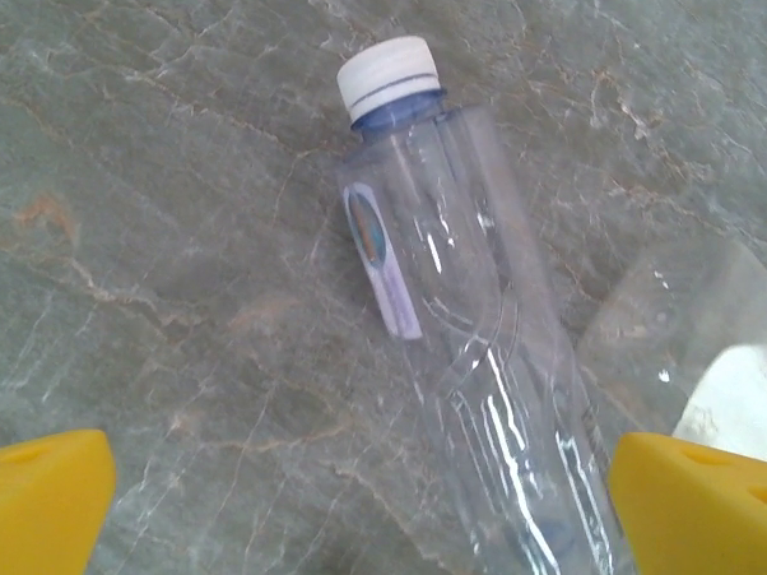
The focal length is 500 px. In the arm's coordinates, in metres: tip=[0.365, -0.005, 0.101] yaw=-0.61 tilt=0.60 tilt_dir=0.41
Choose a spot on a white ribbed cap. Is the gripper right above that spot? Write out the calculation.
White ribbed cap: at (393, 70)
Going straight down, the gripper lands at: (279, 381)
Offset right in the picture: about 0.029 m
Offset up in the picture: about 0.098 m
Picture right, in the arm's axes = (cos(yaw), sin(yaw)) = (cos(-0.61), sin(-0.61)) = (0.820, -0.573)
Picture up, in the arm's axes = (-sin(yaw), cos(yaw)) = (0.573, 0.820)
Move = offset right * picture right + offset up * picture up = 0.029 * (0.820, -0.573) + 0.098 * (0.573, 0.820) = (0.080, 0.064) m
Goal = tip + move = (0.365, -0.005) + (0.080, 0.064) = (0.445, 0.059) m
Distance to move = sqrt(0.080^2 + 0.064^2) = 0.102 m
Lined up (within 0.02 m)? 0.102 >= 0.02, so no
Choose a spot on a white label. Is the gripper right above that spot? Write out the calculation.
White label: at (724, 416)
Going straight down, the gripper lands at: (279, 381)
Offset right in the picture: about 0.210 m
Offset up in the picture: about -0.030 m
Picture right, in the arm's axes = (cos(yaw), sin(yaw)) = (cos(-0.61), sin(-0.61)) = (0.820, -0.573)
Picture up, in the arm's axes = (-sin(yaw), cos(yaw)) = (0.573, 0.820)
Move = offset right * picture right + offset up * picture up = 0.210 * (0.820, -0.573) + (-0.030) * (0.573, 0.820) = (0.155, -0.145) m
Goal = tip + move = (0.365, -0.005) + (0.155, -0.145) = (0.520, -0.150) m
Distance to move = sqrt(0.155^2 + (-0.145)^2) = 0.212 m
Lined up (within 0.02 m)? 0.212 >= 0.02, so no
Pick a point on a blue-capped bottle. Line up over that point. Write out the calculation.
Blue-capped bottle: at (438, 221)
Going straight down, the gripper lands at: (279, 381)
Offset right in the picture: about 0.039 m
Offset up in the picture: about 0.051 m
Picture right, in the arm's axes = (cos(yaw), sin(yaw)) = (cos(-0.61), sin(-0.61)) = (0.820, -0.573)
Picture up, in the arm's axes = (-sin(yaw), cos(yaw)) = (0.573, 0.820)
Move = offset right * picture right + offset up * picture up = 0.039 * (0.820, -0.573) + 0.051 * (0.573, 0.820) = (0.061, 0.019) m
Goal = tip + move = (0.365, -0.005) + (0.061, 0.019) = (0.426, 0.014) m
Distance to move = sqrt(0.061^2 + 0.019^2) = 0.064 m
Lined up already (within 0.02 m)? 0.064 >= 0.02, so no
